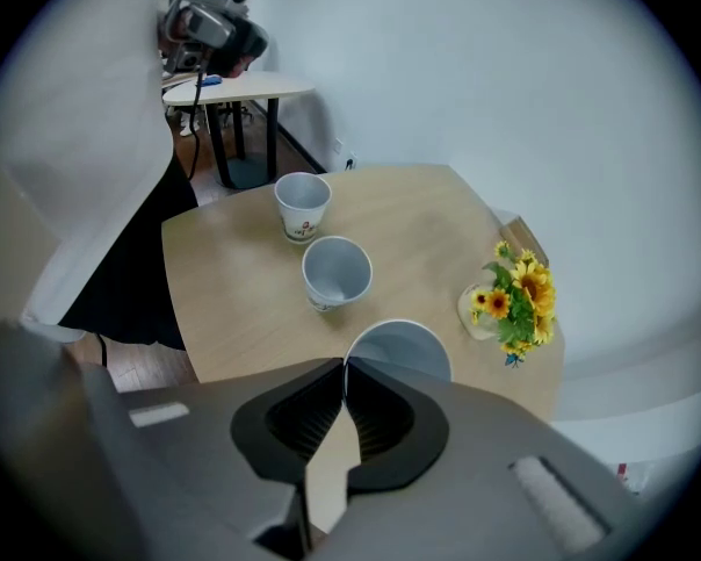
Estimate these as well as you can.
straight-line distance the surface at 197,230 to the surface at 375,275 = 30.1 centimeters
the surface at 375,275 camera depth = 28.4 centimeters
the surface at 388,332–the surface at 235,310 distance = 19.0 centimeters
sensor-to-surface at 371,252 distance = 30.1 centimeters
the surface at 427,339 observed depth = 12.0 centimeters
